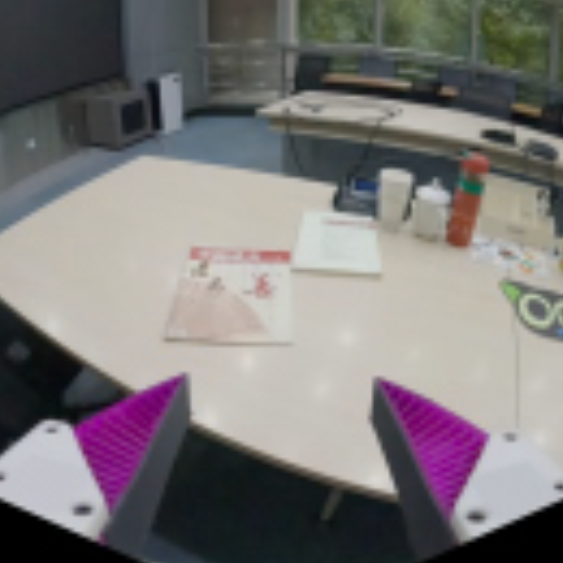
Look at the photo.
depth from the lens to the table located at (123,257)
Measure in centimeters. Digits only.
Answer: 80.1
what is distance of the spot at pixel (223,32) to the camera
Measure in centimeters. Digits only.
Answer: 469.4
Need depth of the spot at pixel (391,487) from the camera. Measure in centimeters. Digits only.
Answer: 39.8
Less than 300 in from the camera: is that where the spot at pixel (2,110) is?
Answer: Yes
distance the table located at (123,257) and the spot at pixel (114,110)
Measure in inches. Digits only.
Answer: 141.6
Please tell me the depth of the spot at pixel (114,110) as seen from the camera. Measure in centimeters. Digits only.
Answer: 355.3
